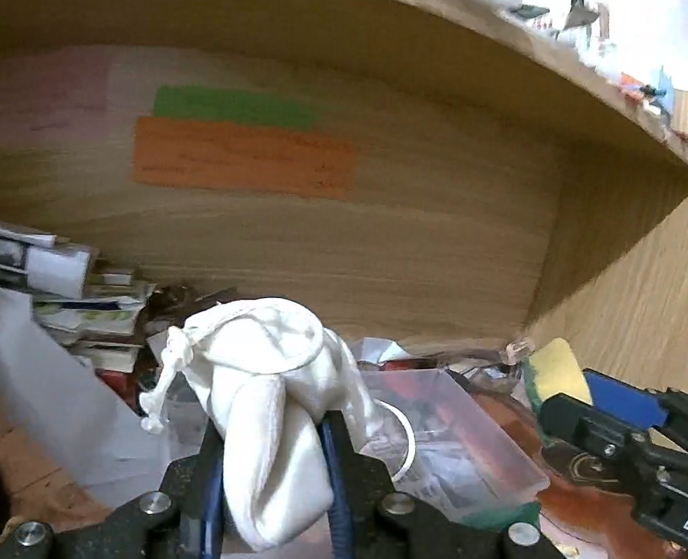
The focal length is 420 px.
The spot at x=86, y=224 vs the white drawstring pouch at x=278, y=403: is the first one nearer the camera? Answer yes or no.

No

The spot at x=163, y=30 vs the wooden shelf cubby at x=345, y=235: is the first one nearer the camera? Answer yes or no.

Yes

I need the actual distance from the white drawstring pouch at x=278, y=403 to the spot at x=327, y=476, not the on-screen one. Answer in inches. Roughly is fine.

1 in

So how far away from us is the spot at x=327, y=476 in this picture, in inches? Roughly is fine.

4 in

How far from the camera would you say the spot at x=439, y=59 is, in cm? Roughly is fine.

26 cm

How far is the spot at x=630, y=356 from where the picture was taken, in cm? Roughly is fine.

41 cm

